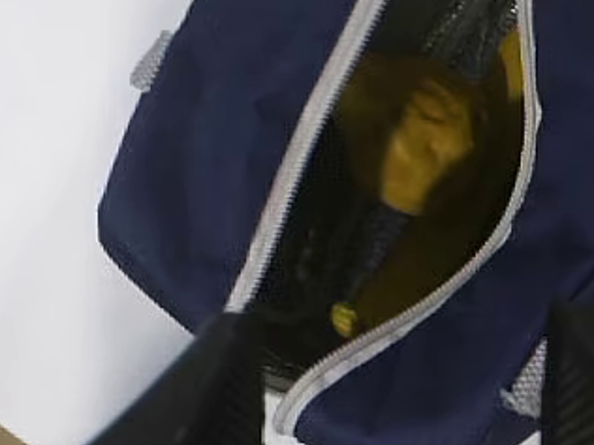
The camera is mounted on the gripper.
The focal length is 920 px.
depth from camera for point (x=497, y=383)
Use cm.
23.3 centimeters.
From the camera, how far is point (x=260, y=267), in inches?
Roughly 10.8 inches.
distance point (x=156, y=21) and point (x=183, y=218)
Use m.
Roughly 0.311 meters in a straight line.
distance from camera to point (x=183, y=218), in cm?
Roughly 27.8 centimeters.
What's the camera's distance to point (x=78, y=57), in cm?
It's 58.1 centimeters away.
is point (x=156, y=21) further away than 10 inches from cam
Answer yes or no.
Yes
